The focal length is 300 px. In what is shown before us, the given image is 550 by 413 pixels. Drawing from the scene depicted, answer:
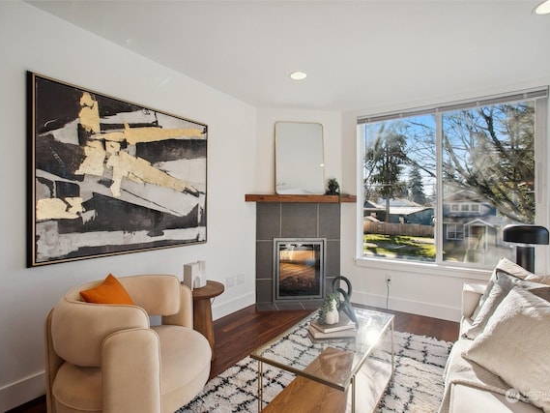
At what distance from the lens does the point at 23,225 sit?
179 centimetres

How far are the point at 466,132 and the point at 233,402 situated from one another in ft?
11.1

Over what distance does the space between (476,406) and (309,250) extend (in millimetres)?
2685

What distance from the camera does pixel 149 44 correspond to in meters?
2.29

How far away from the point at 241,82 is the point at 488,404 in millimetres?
2939

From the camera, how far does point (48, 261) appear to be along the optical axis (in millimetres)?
1882

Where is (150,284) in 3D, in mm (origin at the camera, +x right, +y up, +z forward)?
(-812, -509, 1949)

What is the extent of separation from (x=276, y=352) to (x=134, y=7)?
7.29ft

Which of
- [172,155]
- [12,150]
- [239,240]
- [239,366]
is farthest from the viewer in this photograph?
[239,240]

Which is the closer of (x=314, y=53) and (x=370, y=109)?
(x=314, y=53)

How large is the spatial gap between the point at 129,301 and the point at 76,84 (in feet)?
4.92

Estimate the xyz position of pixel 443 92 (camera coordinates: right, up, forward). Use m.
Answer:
(1.77, 1.21, 3.25)

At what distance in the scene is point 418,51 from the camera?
240 cm

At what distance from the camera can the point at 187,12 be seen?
1899 millimetres

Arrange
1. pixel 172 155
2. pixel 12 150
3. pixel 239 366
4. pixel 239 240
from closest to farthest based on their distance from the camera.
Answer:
pixel 12 150 → pixel 239 366 → pixel 172 155 → pixel 239 240

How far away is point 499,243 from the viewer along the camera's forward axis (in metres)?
3.17

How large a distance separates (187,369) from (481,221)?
127 inches

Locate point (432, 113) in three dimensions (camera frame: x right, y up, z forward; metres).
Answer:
(1.76, 1.04, 3.44)

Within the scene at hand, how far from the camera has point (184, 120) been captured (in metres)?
2.81

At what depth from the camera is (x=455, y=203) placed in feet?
11.1

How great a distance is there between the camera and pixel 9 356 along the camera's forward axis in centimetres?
174

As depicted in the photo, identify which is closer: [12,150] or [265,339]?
[12,150]

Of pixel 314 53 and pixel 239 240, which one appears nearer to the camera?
pixel 314 53
